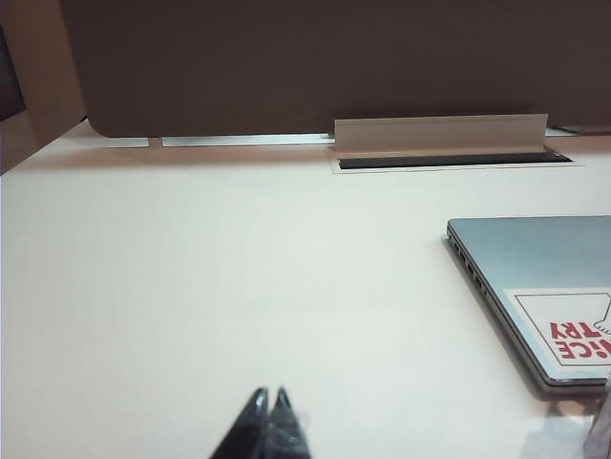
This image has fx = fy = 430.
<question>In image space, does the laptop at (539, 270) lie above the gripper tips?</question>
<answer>Yes</answer>
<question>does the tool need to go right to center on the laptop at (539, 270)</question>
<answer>Yes</answer>
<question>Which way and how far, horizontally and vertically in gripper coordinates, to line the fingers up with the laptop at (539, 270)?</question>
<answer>Right 0.207 metres; down 0.138 metres</answer>
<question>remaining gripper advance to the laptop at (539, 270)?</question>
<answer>0.258 metres</answer>
